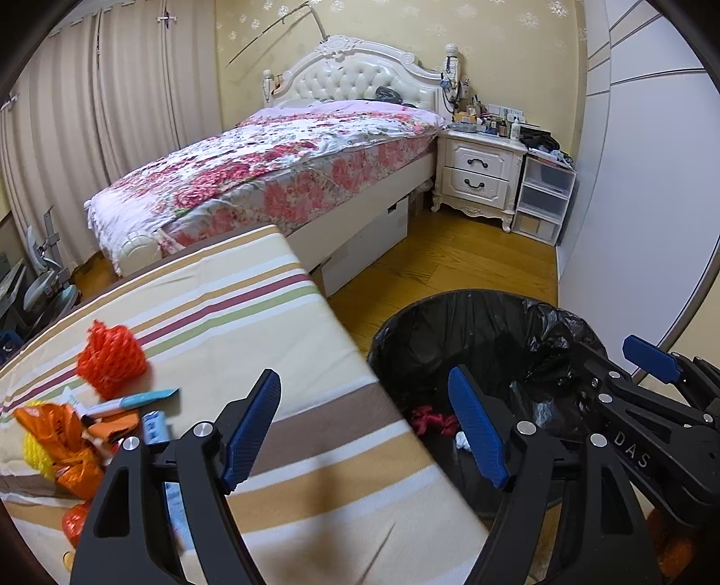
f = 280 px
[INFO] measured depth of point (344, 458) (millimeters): 130
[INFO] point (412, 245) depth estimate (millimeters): 1441
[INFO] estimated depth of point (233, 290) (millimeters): 235
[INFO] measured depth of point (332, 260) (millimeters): 1059
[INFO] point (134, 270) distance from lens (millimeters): 359
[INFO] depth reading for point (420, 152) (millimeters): 1318
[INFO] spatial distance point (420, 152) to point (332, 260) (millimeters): 821
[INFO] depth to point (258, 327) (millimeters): 201
